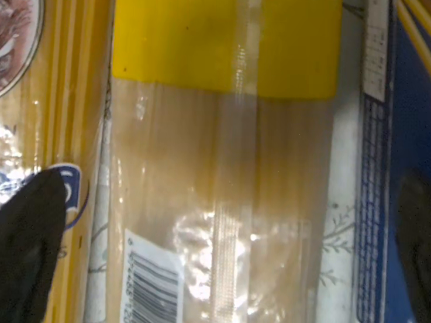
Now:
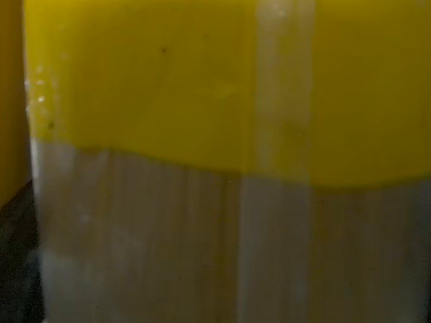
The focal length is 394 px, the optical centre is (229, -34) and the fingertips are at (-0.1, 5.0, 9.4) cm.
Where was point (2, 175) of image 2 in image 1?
[89, 104]
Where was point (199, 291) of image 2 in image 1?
[198, 156]
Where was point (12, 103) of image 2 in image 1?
[99, 60]
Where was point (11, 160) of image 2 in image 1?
[94, 95]
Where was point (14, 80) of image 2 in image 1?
[101, 47]
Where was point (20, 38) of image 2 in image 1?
[108, 22]
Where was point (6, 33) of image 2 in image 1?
[100, 22]
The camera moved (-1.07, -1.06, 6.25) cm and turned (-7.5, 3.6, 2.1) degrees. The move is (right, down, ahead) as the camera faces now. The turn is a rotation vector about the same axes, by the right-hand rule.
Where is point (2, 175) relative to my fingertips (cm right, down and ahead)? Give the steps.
Match in image 1: (89, 104)
Lens distortion: small
Corrected for the turn = (89, 104) rotated by (7.5, -3.6, -2.1) degrees = (70, 56)
Shift in y = 56 - 175 = -119 px
Pixels from centre = 56 - (-34) = 90 px
Depth = (focal length · move down - pixels from centre · move ahead) / shift = (394 · (-1.06) - 90 · 6.25) / (-119) = (-417.64 - 562.5) / (-119) = -980.14 / (-119) = 8.2 cm
Right of the camera ≈ -4.8 cm
Down from the camera ≈ 4.1 cm
From the fingertips = (right, down, depth) - fingertips = (-4.8, 4.1, 8.2) - (-0.1, 5.0, 9.4) = (-4.7, -0.9, -1.2) cm
Between the fingers? maybe
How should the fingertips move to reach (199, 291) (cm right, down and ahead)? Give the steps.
Match in image 1: (198, 156)
Lens distortion: small
Corrected for the turn = (198, 156) rotated by (7.5, -3.6, -2.1) degrees = (181, 98)
Shift in y = 98 - 291 = -193 px
Pixels from centre = 98 - (-34) = 132 px
Depth = (focal length · move down - pixels from centre · move ahead) / shift = (394 · (-1.06) - 132 · 6.25) / (-193) = (-417.64 - 825) / (-193) = -1242.64 / (-193) = 6.4 cm
Right of the camera ≈ -0.5 cm
Down from the camera ≈ 5.0 cm
From the fingertips = (right, down, depth) - fingertips = (-0.5, 5.0, 6.4) - (-0.1, 5.0, 9.4) = (-0.4, 0.0, -3.0) cm
Between the fingers? maybe
